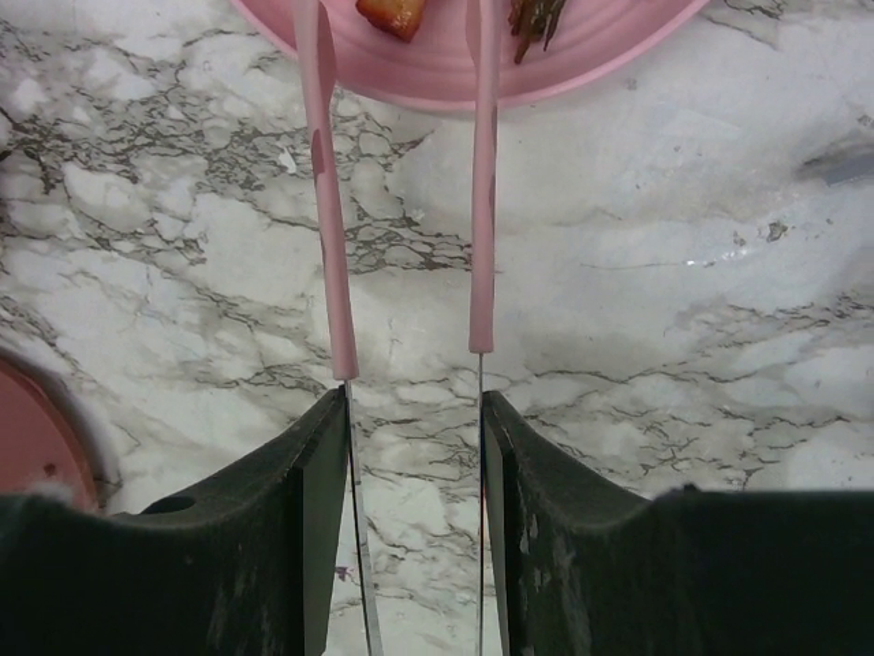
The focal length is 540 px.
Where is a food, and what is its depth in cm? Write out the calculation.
Location: (529, 28)
Endpoints: (511, 32), (555, 32)
Apparent span = 555 - 511 = 44 px
Real span: about 1.5 cm
Depth = focal length * real span / apparent span = 540 * 1.5 / 44 = 18.4 cm
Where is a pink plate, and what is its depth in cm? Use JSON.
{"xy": [426, 74], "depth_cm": 18.2}
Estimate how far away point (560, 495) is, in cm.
7.5
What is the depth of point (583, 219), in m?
0.201
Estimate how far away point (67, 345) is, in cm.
25.0
